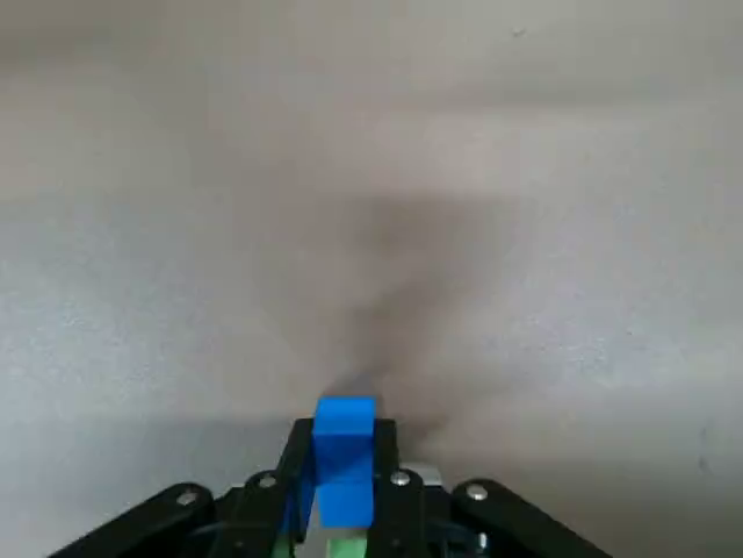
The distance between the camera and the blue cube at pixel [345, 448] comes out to 13.2 cm.
